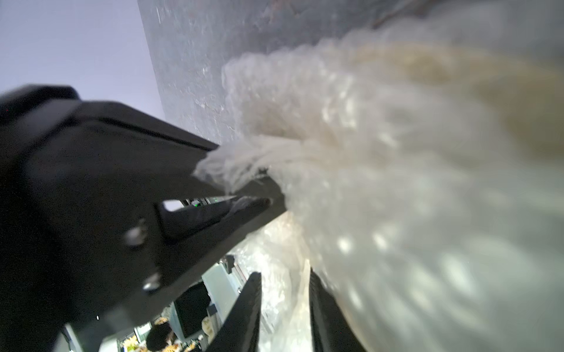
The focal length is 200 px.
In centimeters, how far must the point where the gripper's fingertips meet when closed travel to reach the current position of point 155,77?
50.0

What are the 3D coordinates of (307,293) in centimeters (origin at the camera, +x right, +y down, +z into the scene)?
(1.6, 6.5, 11.5)

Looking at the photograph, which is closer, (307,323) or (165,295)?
(165,295)

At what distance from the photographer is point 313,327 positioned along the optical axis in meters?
0.083

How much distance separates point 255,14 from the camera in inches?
3.98

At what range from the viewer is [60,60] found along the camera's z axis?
1.147 feet

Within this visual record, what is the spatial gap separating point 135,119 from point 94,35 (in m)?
0.473

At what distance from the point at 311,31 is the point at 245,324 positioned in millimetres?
101

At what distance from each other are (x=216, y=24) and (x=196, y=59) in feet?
0.204

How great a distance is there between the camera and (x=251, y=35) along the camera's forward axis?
0.356 feet

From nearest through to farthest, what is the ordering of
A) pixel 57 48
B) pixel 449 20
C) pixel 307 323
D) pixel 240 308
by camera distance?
pixel 449 20 < pixel 240 308 < pixel 307 323 < pixel 57 48

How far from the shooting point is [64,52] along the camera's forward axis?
0.348 meters

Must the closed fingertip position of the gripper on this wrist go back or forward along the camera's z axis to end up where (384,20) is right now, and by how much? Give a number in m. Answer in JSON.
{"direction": "back", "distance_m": 0.038}

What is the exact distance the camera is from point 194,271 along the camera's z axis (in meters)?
0.073

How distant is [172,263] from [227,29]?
0.131m

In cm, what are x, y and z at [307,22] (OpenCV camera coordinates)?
(1.1, -5.6, 7.8)

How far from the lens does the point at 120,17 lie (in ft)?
1.198

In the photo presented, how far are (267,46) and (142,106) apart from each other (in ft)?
1.557

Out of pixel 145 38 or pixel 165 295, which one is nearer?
pixel 165 295

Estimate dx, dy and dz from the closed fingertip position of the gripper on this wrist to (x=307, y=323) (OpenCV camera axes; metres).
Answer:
(0.017, 0.038, 0.029)

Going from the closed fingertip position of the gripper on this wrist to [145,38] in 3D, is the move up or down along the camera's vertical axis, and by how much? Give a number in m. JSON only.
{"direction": "up", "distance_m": 0.302}

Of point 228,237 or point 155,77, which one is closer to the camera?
point 228,237

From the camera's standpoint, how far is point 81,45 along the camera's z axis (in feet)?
1.167

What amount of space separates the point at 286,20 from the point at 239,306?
11.0 centimetres

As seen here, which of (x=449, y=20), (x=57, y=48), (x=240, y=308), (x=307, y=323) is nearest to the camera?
(x=449, y=20)

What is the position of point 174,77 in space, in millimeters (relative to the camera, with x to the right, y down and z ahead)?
(-148, -125, 277)

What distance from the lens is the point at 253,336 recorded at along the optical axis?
72 mm
